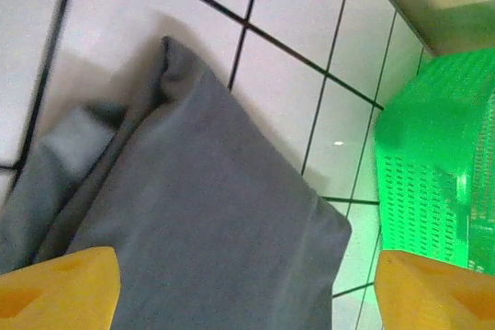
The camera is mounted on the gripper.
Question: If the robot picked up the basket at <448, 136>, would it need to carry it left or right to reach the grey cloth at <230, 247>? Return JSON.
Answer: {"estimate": "left"}

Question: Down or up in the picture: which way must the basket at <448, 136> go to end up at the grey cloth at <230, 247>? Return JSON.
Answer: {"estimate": "down"}

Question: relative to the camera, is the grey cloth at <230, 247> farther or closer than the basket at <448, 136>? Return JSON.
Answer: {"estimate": "closer"}

